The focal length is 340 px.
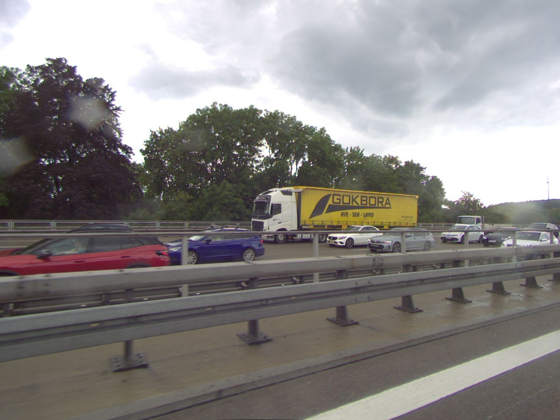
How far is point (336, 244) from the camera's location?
74.9ft

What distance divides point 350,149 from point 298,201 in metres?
44.2

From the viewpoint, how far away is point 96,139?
33.6m

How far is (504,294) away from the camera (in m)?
6.21

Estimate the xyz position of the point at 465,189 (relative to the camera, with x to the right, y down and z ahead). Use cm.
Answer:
(4211, -450, 8084)

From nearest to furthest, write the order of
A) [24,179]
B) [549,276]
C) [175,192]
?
1. [549,276]
2. [24,179]
3. [175,192]

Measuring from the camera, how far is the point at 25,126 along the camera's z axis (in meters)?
28.8

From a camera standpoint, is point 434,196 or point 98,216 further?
point 434,196

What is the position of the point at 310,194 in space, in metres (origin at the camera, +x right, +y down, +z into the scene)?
(2.26, -1.11, 26.30)

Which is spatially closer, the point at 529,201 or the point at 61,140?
the point at 61,140

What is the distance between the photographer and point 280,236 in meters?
25.0

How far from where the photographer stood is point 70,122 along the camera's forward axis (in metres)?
31.8

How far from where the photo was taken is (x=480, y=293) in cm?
619

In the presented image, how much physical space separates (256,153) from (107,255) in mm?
37222

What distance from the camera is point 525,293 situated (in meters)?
6.32

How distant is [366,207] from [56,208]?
2800 cm

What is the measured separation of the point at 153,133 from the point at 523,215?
69608mm

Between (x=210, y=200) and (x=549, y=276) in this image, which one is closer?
(x=549, y=276)

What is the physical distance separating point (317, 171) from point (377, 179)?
1322 centimetres

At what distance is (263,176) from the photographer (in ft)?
140

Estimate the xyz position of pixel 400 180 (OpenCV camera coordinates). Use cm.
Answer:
(2187, -521, 6418)

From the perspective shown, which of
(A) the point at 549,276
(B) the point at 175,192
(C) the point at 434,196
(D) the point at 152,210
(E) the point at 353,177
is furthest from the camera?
(C) the point at 434,196

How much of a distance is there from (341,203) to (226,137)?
18.2 m
